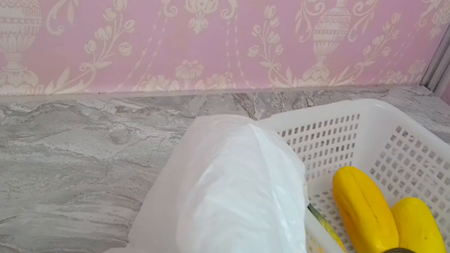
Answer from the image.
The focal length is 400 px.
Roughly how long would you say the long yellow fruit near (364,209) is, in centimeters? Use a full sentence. End to end, the long yellow fruit near (364,209) spans about 10.7 cm.
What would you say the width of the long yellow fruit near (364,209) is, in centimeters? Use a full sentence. The span of the long yellow fruit near (364,209) from edge to edge is 5.4 cm.
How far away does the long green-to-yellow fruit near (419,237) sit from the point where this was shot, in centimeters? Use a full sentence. The long green-to-yellow fruit near (419,237) is at a depth of 44.1 cm.
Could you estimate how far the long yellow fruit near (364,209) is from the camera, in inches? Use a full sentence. The range from the camera to the long yellow fruit near (364,209) is 18.4 in.
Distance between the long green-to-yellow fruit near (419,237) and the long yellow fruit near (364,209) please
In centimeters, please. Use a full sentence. The long green-to-yellow fruit near (419,237) and the long yellow fruit near (364,209) are 6.1 cm apart.
